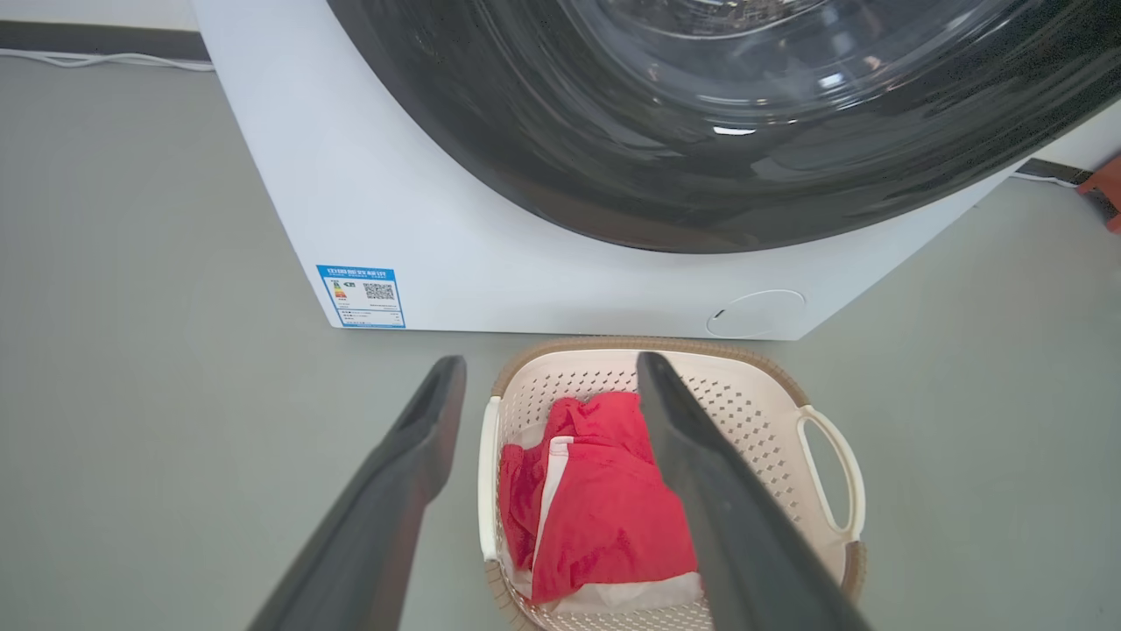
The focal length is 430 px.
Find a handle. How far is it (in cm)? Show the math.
Pixel: (488, 443)
Edges: (487, 561), (489, 399)
Span in pixels = sqrt((489 - 487)^2 + (561 - 399)^2) = 162 px
Physical span ≈ 10.8 cm
Depth = focal length * physical span / span in pixels = 430 * 10.8 / 162 = 28.7 cm
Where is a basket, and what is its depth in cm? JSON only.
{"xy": [753, 400], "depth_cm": 42.1}
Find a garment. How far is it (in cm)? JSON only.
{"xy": [613, 540], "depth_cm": 35.1}
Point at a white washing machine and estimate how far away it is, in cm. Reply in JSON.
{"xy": [636, 167], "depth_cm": 28.4}
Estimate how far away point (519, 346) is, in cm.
50.4
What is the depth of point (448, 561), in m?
0.386
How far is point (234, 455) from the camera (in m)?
0.403
